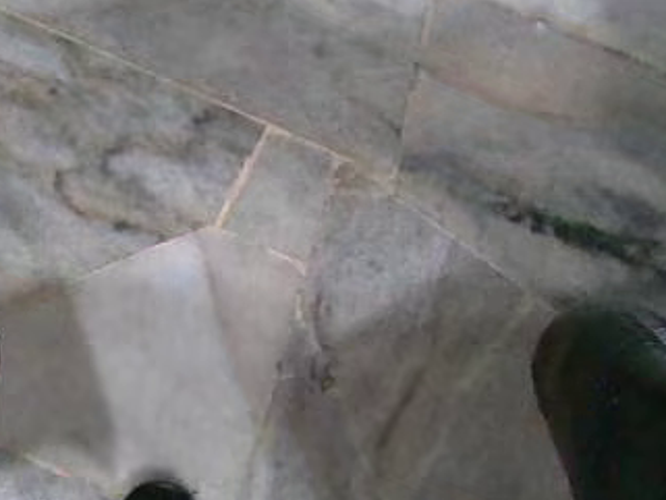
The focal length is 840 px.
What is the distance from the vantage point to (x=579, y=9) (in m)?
0.741

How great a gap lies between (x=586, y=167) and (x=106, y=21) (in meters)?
0.406

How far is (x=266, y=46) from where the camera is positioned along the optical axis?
0.690 metres

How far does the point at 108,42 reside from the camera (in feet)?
2.199

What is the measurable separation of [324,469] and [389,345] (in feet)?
0.362

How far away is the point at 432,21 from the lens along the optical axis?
71.7 centimetres

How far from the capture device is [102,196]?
2.146 ft

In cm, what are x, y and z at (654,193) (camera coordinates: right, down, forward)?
(25.8, -4.4, 73.1)

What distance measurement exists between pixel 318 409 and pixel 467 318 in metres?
0.140

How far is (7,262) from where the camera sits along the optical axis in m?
0.636

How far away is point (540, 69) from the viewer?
72.8 centimetres

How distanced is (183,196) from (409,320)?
20.5 cm

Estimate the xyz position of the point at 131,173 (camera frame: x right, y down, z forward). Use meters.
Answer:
(-0.161, -0.061, 0.660)

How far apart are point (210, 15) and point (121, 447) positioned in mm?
351

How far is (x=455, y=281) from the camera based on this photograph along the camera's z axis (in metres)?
0.692

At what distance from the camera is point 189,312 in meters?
0.653

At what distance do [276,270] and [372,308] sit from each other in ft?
0.267

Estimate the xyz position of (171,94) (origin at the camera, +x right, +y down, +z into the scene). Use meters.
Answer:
(-0.131, -0.124, 0.673)
